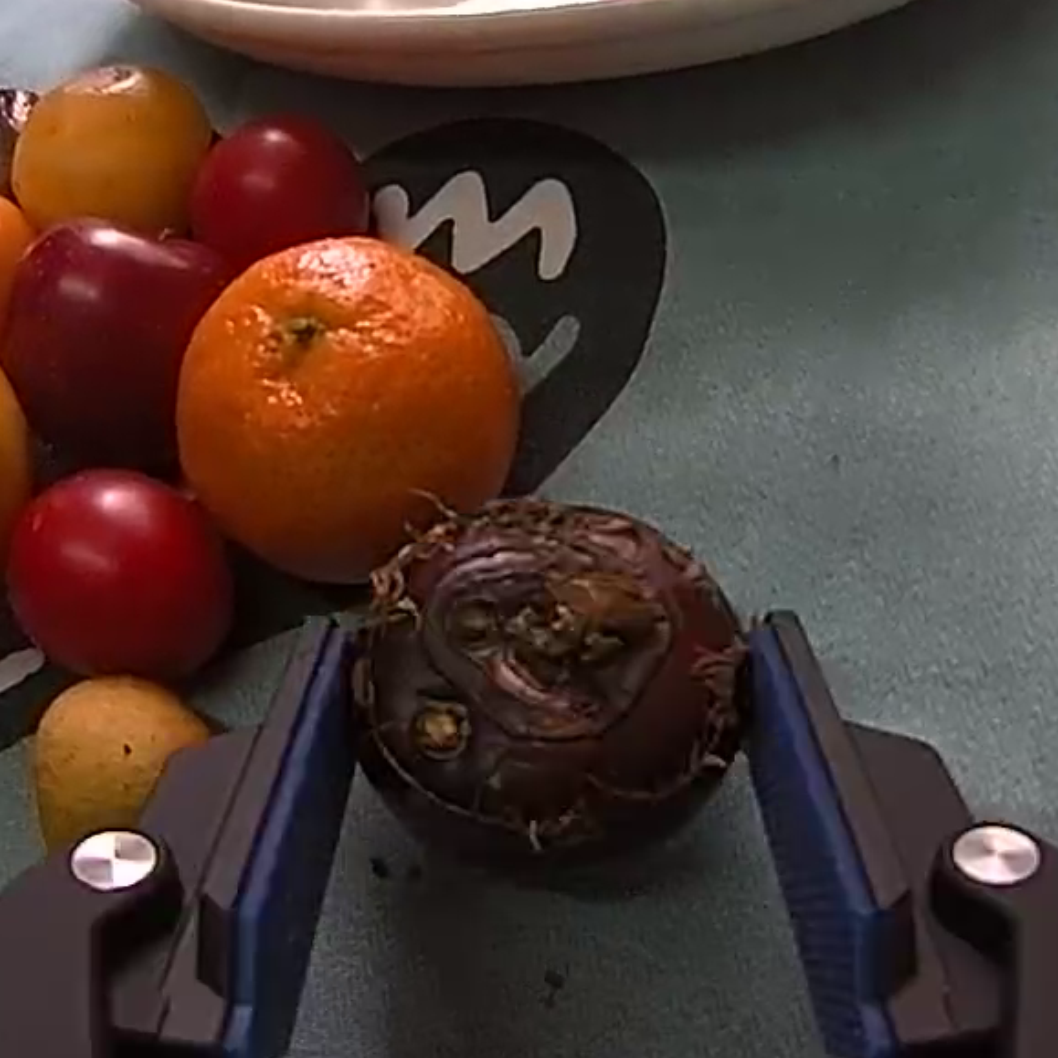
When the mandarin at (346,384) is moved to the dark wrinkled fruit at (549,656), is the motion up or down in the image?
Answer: down
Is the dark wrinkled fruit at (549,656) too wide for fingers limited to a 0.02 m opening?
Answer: yes
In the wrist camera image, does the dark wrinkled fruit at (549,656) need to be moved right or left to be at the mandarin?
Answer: left
